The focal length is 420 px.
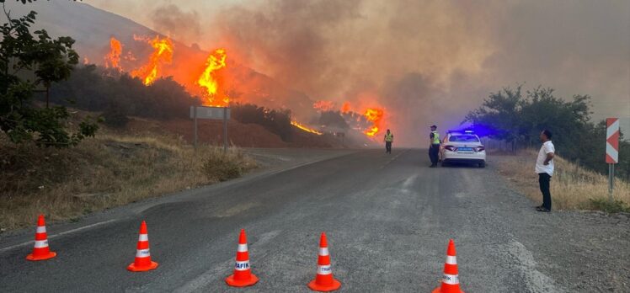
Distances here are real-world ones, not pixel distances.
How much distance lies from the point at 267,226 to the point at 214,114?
12.2m

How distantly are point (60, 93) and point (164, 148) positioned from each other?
2080 cm

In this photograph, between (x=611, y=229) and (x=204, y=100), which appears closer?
(x=611, y=229)

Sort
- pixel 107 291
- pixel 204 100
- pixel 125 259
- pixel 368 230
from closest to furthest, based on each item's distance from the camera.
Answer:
1. pixel 107 291
2. pixel 125 259
3. pixel 368 230
4. pixel 204 100

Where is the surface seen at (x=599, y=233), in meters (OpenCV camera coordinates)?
(4.49, 1.38, 6.69)

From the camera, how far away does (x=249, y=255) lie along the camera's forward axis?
5.45 m

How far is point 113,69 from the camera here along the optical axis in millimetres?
57844

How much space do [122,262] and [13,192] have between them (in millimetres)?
6123

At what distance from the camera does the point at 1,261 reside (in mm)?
5207

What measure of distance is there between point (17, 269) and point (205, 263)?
2118 mm

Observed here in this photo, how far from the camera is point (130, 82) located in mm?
40688

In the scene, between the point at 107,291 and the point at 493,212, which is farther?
the point at 493,212

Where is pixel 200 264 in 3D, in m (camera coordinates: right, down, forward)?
(-1.38, 1.42, 5.08)

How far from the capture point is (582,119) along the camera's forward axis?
29.9 meters

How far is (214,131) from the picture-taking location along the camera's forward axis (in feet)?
125

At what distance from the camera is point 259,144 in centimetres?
3888

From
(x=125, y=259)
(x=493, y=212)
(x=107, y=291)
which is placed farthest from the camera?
(x=493, y=212)

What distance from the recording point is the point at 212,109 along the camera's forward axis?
18422mm

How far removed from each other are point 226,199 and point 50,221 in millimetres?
3506

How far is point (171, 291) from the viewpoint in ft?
13.8

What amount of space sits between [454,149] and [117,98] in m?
28.5

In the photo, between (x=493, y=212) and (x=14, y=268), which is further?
(x=493, y=212)

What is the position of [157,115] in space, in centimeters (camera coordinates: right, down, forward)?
(-1438, -281, 3881)
